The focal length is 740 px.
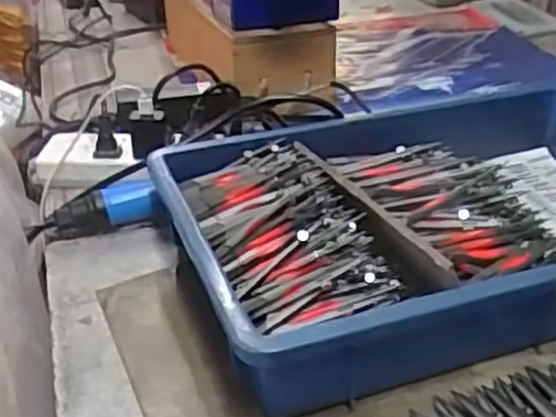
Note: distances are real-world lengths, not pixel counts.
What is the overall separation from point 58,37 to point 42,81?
0.117 m

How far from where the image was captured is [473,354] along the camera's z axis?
49.7 centimetres

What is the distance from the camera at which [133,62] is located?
114.3 cm

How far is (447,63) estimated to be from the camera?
1047mm

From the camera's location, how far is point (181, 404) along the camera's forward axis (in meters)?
0.479

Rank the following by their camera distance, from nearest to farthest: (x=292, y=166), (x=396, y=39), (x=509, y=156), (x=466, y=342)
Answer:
(x=466, y=342) < (x=292, y=166) < (x=509, y=156) < (x=396, y=39)

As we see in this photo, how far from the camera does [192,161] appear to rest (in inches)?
25.59

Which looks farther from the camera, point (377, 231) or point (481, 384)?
point (377, 231)

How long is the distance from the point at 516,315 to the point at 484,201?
119mm

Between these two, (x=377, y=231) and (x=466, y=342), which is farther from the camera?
(x=377, y=231)

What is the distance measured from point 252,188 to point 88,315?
0.160 metres

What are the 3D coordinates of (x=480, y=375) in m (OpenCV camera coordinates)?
(0.140, 0.115, 0.495)

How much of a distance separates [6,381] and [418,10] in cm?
101.9

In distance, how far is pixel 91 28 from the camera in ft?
4.040

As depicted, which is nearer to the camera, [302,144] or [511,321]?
[511,321]

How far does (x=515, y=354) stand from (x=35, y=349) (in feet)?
1.158

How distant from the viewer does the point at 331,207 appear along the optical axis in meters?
0.556

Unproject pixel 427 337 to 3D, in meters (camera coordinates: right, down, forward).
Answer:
(0.095, 0.082, 0.457)

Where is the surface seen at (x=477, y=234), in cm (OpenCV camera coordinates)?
(15.2, 2.0, 55.1)

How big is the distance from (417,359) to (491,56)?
69.9 cm

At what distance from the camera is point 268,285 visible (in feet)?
1.735

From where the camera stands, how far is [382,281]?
535 mm

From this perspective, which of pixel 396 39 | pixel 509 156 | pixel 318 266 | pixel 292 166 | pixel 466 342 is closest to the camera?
pixel 466 342
